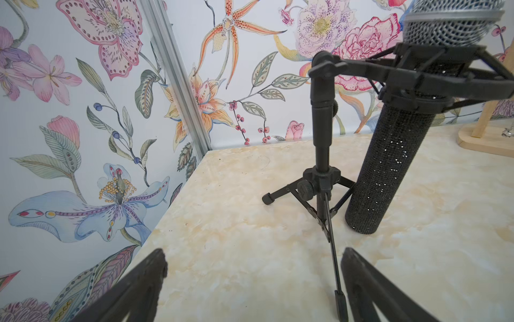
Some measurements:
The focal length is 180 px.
**Would sliding the mic seen at x=450, y=24 a little leftward in the image bring it nearer to the small black tripod seen at x=320, y=178?**
Yes

**If the mic seen at x=450, y=24 and the small black tripod seen at x=320, y=178 were packed in a box in reverse order from how the photo shows them, which side would the mic seen at x=450, y=24 be on, right or left?**
Left

**Suppose the small black tripod seen at x=320, y=178 and the mic seen at x=450, y=24 traded spots. Would the small black tripod seen at x=320, y=178 then be nearer the camera than the mic seen at x=450, y=24?**
Yes

